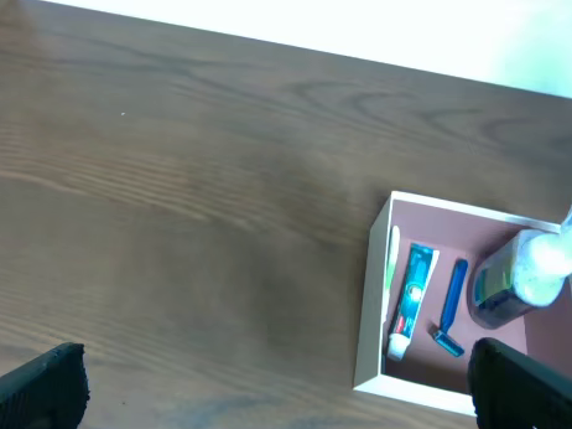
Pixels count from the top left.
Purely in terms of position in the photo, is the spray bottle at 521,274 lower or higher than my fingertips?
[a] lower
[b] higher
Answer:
[b] higher
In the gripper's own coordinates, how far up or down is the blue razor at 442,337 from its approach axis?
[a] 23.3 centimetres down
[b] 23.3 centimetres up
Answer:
[a] 23.3 centimetres down
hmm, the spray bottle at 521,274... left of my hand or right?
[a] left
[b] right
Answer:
[b] right
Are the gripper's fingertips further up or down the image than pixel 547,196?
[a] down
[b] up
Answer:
[a] down
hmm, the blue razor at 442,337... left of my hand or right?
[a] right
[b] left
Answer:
[a] right
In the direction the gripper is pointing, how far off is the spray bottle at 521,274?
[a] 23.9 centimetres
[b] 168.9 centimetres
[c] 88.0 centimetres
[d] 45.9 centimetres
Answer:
[a] 23.9 centimetres
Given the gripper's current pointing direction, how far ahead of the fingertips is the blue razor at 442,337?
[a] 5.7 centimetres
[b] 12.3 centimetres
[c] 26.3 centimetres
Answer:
[c] 26.3 centimetres
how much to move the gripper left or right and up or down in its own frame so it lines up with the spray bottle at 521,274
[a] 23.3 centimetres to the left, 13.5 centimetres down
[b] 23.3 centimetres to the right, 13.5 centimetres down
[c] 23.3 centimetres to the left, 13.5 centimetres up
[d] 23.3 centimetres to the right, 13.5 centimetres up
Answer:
[b] 23.3 centimetres to the right, 13.5 centimetres down
